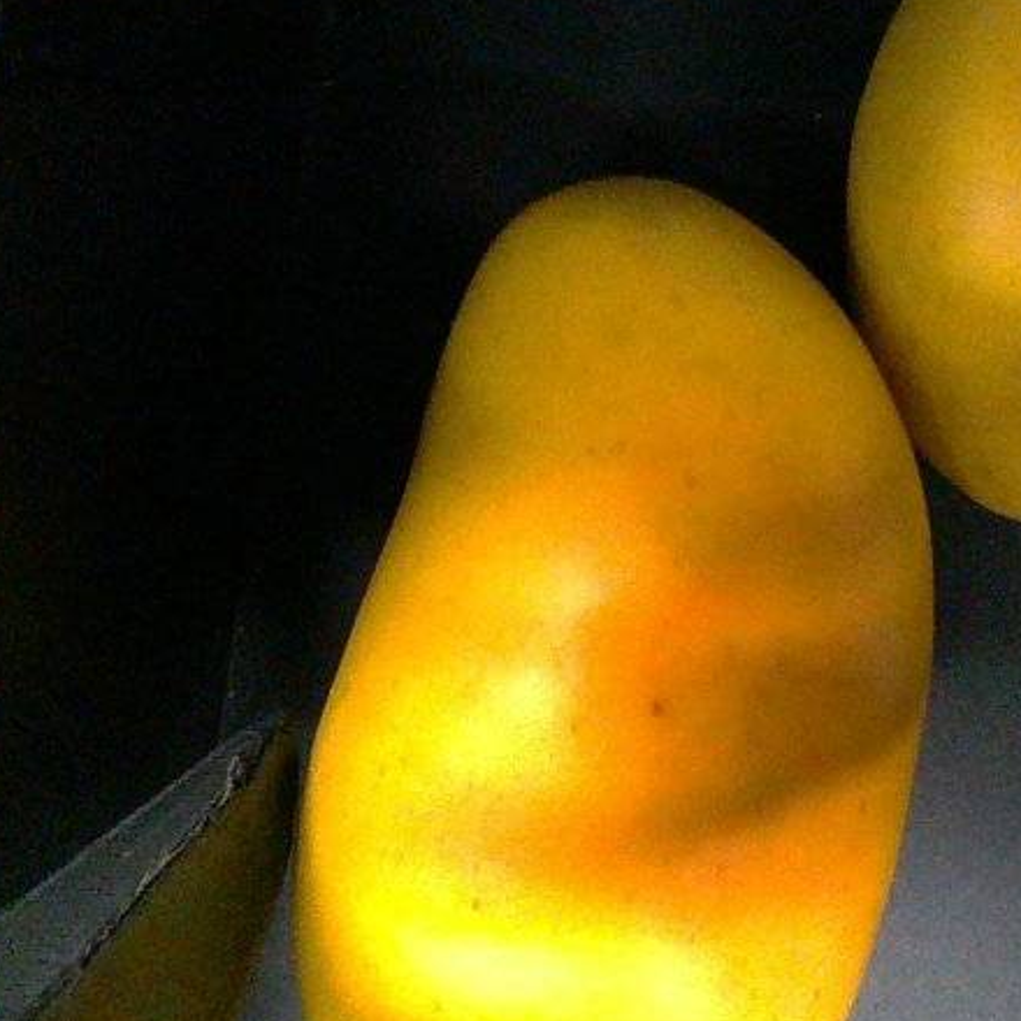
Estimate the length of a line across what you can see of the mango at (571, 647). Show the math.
Actual span ≈ 5.5 cm
Edge pixels: (361, 610), (925, 711)
Apparent span = sqrt((925 - 361)^2 + (711 - 610)^2) = 573 px
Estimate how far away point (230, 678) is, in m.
0.137
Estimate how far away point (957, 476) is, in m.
0.113
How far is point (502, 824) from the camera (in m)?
0.075
